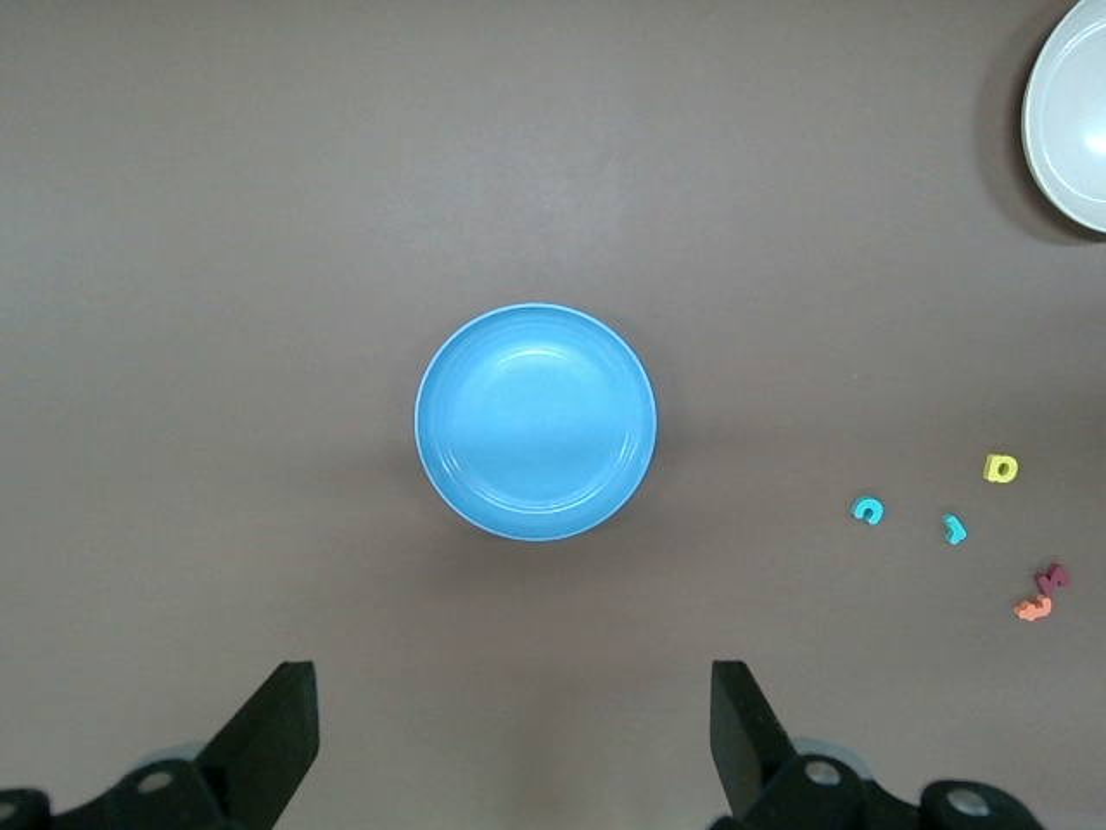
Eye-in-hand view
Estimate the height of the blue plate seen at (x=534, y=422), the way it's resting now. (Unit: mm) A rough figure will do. 19
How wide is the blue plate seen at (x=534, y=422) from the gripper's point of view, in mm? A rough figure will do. 197
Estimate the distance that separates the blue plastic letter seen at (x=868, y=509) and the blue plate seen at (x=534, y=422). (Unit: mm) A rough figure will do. 305
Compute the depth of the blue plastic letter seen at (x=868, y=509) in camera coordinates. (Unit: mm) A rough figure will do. 591
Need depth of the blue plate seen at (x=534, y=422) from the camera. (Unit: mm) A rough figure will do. 566
